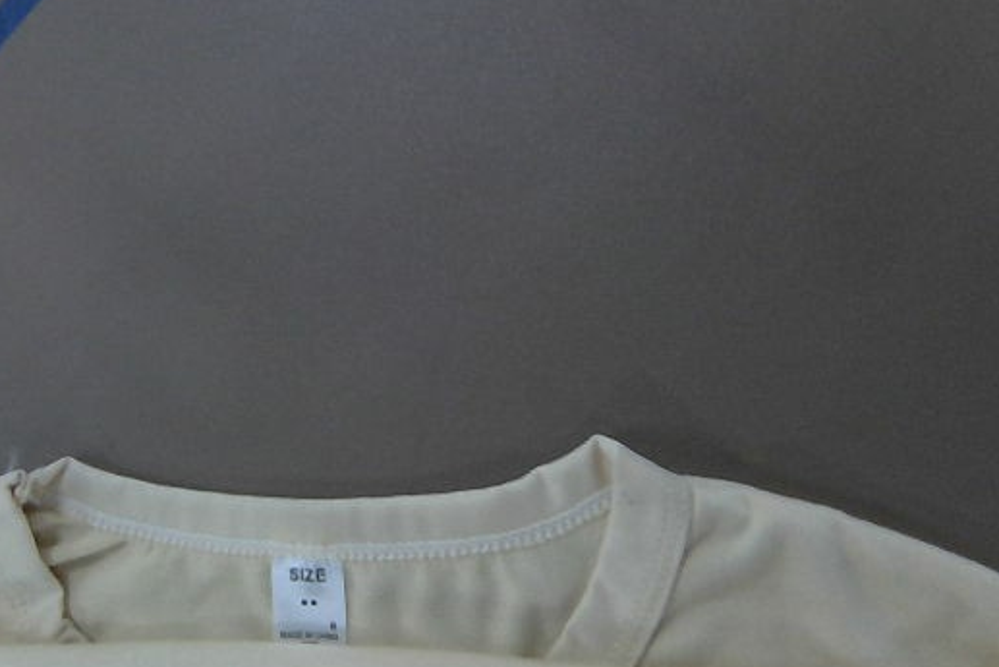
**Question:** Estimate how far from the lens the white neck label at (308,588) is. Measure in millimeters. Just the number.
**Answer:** 236

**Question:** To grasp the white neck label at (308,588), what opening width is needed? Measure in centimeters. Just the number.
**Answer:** 2.0

